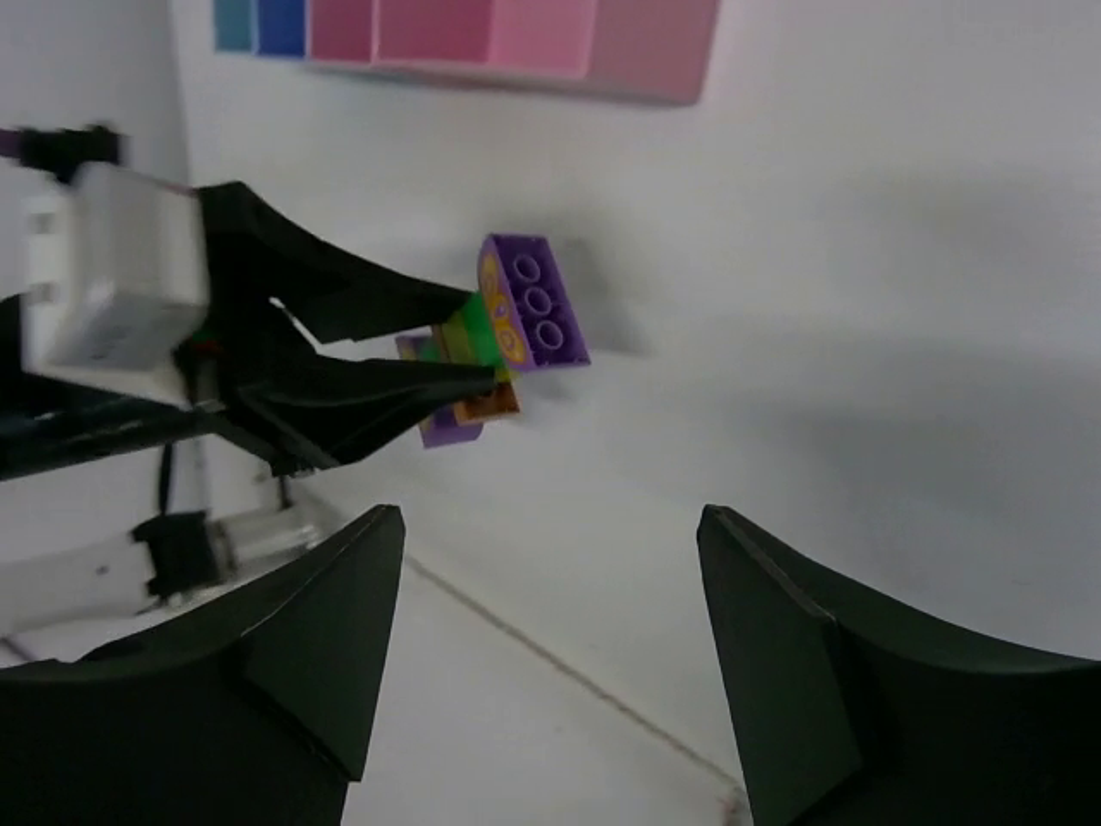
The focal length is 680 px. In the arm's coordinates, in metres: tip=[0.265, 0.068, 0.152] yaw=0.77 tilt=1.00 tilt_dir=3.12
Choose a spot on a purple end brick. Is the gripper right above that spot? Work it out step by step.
Purple end brick: at (537, 327)
Going straight down, the gripper lands at: (871, 413)
Offset right in the picture ≈ -0.107 m
Offset up in the picture ≈ 0.032 m
Picture right, in the arm's axes = (cos(yaw), sin(yaw)) = (cos(0.77), sin(0.77)) = (0.718, 0.696)
Picture up, in the arm's axes = (-sin(yaw), cos(yaw)) = (-0.696, 0.718)
Move = offset right × picture right + offset up × picture up = -0.107 × (0.718, 0.696) + 0.032 × (-0.696, 0.718) = (-0.099, -0.051) m
Target = tip + move = (0.265, 0.068) + (-0.099, -0.051) = (0.166, 0.017) m
Distance to move = √((-0.099)² + (-0.051)²) = 0.111 m
Lined up (within 0.02 m)? 0.111 ≥ 0.02, so no
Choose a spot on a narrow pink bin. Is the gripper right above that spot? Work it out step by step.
Narrow pink bin: at (590, 47)
Going straight down, the gripper lands at: (871, 413)
Offset right in the picture ≈ -0.075 m
Offset up in the picture ≈ 0.131 m
Picture right, in the arm's axes = (cos(yaw), sin(yaw)) = (cos(0.77), sin(0.77)) = (0.718, 0.696)
Picture up, in the arm's axes = (-sin(yaw), cos(yaw)) = (-0.696, 0.718)
Move = offset right × picture right + offset up × picture up = -0.075 × (0.718, 0.696) + 0.131 × (-0.696, 0.718) = (-0.145, 0.042) m
Target = tip + move = (0.265, 0.068) + (-0.145, 0.042) = (0.120, 0.110) m
Distance to move = √((-0.145)² + 0.042²) = 0.151 m
Lined up (within 0.02 m)? 0.151 ≥ 0.02, so no
